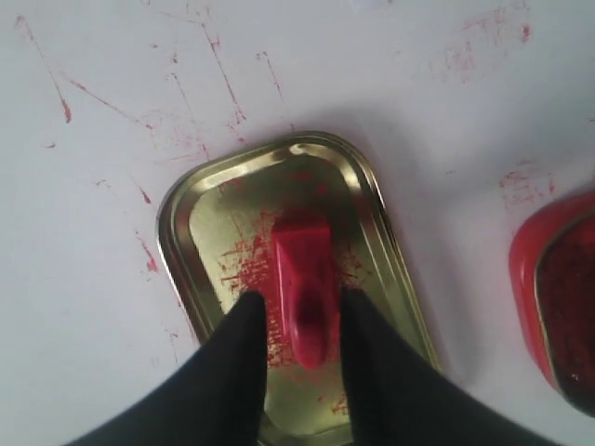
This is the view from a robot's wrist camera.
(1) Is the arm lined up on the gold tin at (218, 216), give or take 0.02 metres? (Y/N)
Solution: N.
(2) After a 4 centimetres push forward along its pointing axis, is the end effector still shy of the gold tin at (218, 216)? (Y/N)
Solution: Y.
